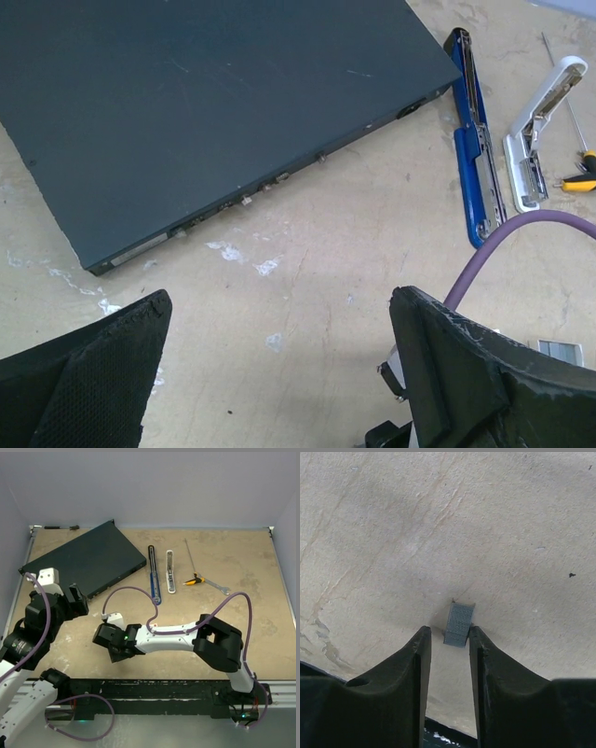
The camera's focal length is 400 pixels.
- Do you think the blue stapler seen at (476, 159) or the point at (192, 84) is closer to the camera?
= point at (192, 84)
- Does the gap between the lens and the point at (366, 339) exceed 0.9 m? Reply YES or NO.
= NO
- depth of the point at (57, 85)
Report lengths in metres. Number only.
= 0.350
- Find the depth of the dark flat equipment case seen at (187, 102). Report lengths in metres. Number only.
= 0.372
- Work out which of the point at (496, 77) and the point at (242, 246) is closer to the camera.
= point at (242, 246)
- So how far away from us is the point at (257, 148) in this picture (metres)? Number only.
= 0.373
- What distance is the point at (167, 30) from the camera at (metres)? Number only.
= 0.391
